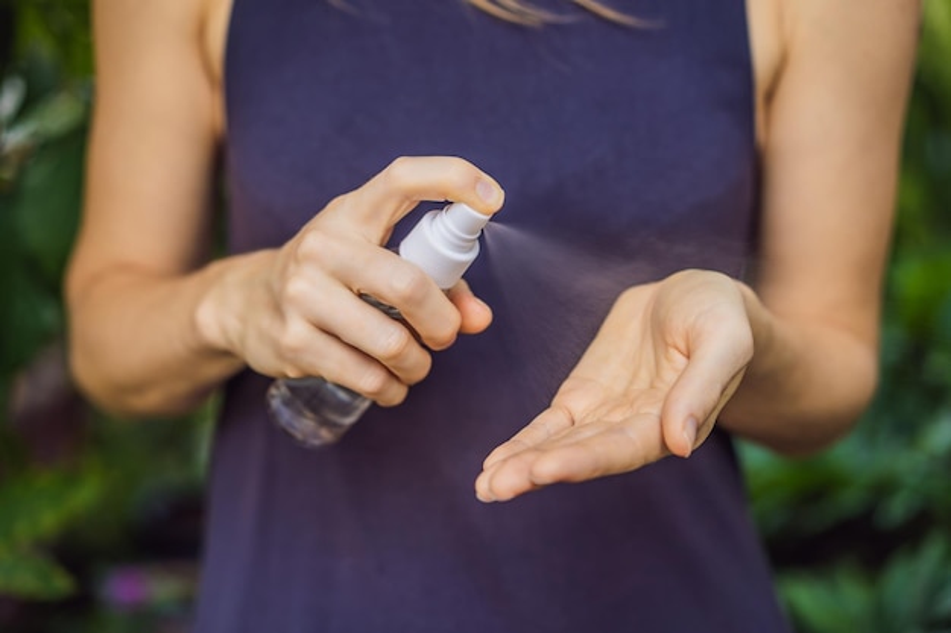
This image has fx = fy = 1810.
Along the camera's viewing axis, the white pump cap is 792 millimeters out.
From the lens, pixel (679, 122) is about 963 millimeters away.
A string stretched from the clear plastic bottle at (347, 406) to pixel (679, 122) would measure 233 millimeters.
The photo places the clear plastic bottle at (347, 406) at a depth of 934 millimeters.
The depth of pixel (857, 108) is 991 millimeters.
